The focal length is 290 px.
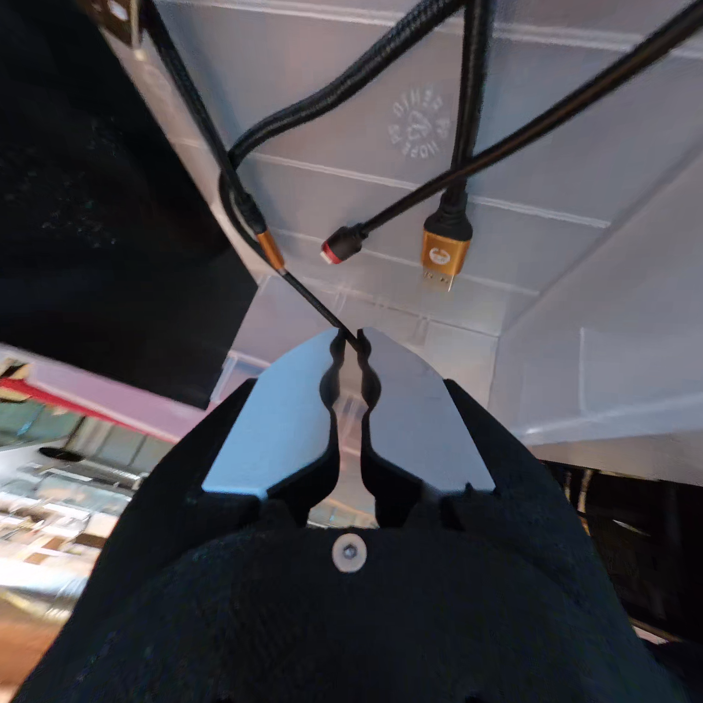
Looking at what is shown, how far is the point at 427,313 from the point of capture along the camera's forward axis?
5.89 inches

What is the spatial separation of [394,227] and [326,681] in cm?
11.1

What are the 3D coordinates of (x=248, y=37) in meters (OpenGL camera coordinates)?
(-0.023, 0.071, -0.066)

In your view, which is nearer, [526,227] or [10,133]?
[10,133]

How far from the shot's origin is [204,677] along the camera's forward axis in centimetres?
3.8

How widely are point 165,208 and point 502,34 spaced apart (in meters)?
0.100

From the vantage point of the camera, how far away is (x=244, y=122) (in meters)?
0.086

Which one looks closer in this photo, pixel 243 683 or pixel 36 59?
pixel 243 683

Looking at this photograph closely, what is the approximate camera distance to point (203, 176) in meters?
0.109

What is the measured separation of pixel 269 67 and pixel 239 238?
79 mm

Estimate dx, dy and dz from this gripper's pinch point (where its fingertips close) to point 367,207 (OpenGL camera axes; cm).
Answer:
(0.6, 4.0, 4.4)

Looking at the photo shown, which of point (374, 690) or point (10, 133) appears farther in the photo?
point (10, 133)

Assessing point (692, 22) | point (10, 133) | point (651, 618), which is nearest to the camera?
point (692, 22)

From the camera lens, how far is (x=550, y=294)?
106mm

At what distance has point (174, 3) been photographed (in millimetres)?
65

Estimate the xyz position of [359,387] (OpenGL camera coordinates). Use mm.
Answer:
(4, -18, -150)

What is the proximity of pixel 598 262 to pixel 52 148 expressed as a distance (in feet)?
0.463

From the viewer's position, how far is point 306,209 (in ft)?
0.364

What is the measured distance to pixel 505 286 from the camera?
11.2cm

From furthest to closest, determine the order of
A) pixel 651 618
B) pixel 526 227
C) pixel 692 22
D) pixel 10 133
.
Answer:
1. pixel 651 618
2. pixel 526 227
3. pixel 10 133
4. pixel 692 22

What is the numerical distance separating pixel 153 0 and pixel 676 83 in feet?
0.348

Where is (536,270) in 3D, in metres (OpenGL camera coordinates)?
(0.063, 0.027, -0.100)

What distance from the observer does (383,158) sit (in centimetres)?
8.3

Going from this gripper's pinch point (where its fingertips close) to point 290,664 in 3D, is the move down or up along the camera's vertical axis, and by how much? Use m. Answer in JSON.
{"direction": "down", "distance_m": 0.050}

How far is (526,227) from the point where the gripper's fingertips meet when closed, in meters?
0.082

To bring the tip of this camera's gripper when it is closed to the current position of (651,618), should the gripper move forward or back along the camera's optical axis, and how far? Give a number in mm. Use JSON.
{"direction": "forward", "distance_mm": 317}

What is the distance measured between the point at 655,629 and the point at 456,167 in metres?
0.724
